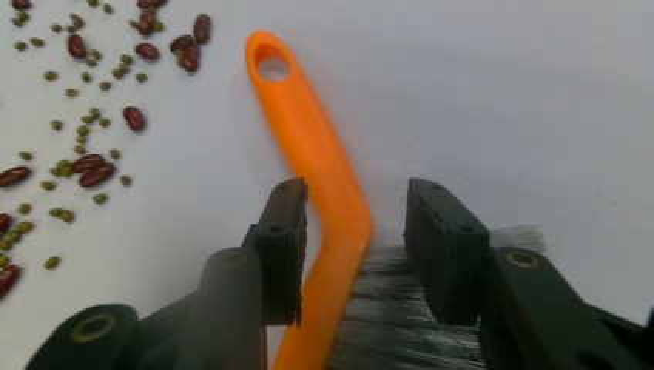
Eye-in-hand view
**Depth check: which is nearer the camera, the orange brush located at [320, 193] or point [326, 335]?
A) point [326, 335]
B) the orange brush located at [320, 193]**
A

**Camera distance of point [36, 144]?
A) 16cm
B) 27cm**
A

**Find the depth of point [30, 26].
A) 96cm
B) 33cm
C) 56cm
D) 19cm**
D

**What depth does the camera see point [56, 182] at?
A) 3cm
B) 33cm
C) 7cm
D) 15cm**
D

**Depth of point [293, 56] from the viewer?
A) 80cm
B) 17cm
C) 8cm
D) 37cm**
B

**Find the distance between point [389, 333] and the camera.
A) 12cm
B) 40cm
C) 22cm
D) 73cm**
A

**I'd like the distance from the camera to point [429, 114].
A) 24cm
B) 15cm**
B

